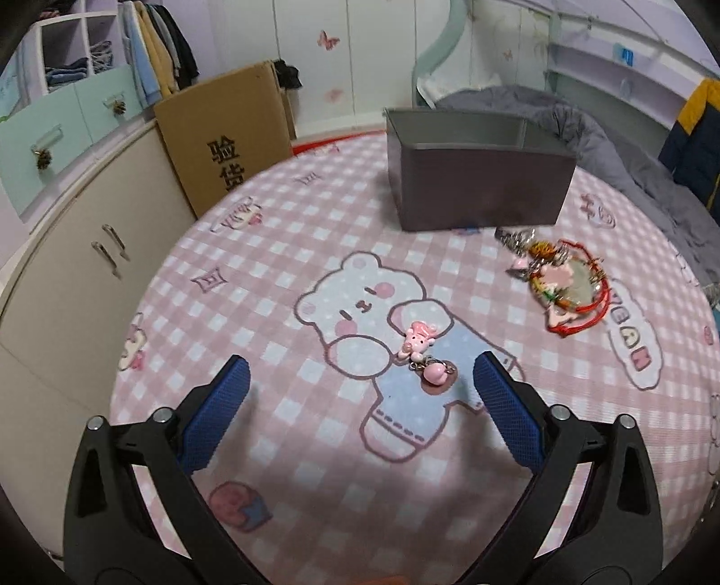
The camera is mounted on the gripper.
[INFO] camera-to-point (x=231, y=92) distance: 69 cm
[INFO] camera-to-pink charm located at (x=421, y=349) distance: 14 cm
[INFO] camera-to-tablecloth located at (x=270, y=279) distance: 18 cm
[INFO] camera-to-point (x=546, y=171) distance: 16 cm
